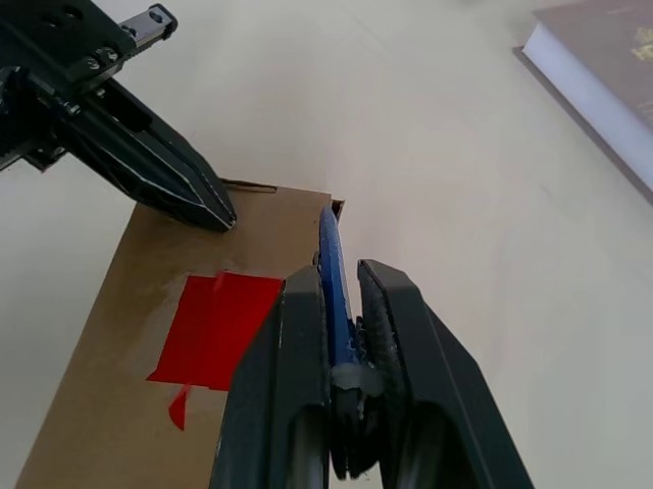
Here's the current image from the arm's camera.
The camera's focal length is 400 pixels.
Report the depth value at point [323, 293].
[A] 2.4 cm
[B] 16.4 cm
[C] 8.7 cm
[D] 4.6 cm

[C]

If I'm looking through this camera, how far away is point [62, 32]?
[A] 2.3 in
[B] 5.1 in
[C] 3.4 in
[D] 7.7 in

[B]

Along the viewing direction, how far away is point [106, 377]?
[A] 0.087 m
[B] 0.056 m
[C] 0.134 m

[C]

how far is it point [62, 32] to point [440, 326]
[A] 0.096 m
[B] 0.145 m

[B]

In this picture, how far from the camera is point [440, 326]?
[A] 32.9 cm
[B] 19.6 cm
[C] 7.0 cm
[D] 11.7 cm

[C]

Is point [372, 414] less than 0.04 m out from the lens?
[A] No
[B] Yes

[A]

